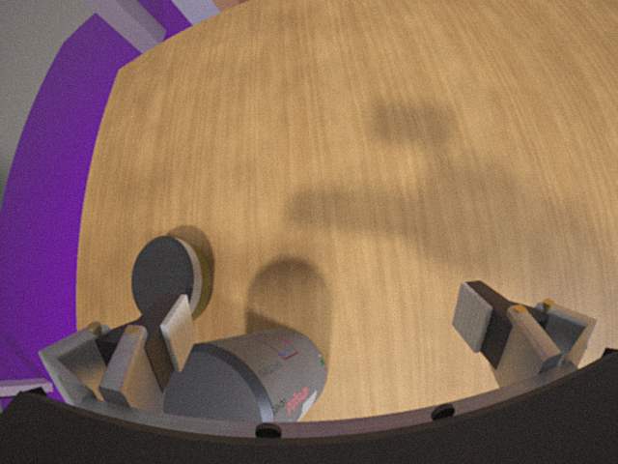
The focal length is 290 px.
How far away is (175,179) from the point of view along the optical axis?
1.007 ft

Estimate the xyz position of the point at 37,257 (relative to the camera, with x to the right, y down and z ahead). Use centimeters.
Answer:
(-228.3, 21.5, 171.8)

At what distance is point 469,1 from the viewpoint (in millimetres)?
247

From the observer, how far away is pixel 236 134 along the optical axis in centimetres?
29.3

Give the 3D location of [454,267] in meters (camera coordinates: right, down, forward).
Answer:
(0.111, 0.027, 0.205)

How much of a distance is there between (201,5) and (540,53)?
1.347 m

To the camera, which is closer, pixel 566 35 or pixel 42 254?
pixel 566 35

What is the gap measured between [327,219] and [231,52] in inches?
10.69

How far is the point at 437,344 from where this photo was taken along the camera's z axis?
196 millimetres

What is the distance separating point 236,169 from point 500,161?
0.246 metres

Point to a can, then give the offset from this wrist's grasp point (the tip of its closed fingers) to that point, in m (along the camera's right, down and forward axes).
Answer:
(171, 274), offset (-0.128, 0.006, 0.134)

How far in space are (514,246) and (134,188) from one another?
1.353 ft

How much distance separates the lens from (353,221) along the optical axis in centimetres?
23.6

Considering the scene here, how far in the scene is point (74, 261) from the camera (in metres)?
1.484

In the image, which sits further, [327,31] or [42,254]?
[42,254]

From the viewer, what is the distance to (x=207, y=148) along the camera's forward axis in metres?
0.301

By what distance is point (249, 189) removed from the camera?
27.2cm
